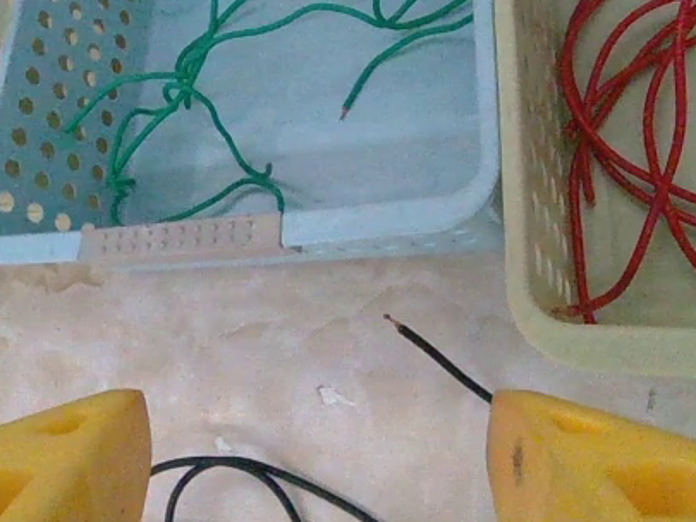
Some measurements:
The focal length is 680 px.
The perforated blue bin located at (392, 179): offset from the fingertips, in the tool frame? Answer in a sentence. Move 0.033 meters to the right, 0.055 meters down and 0.184 meters forward.
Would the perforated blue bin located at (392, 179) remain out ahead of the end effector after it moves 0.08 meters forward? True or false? True
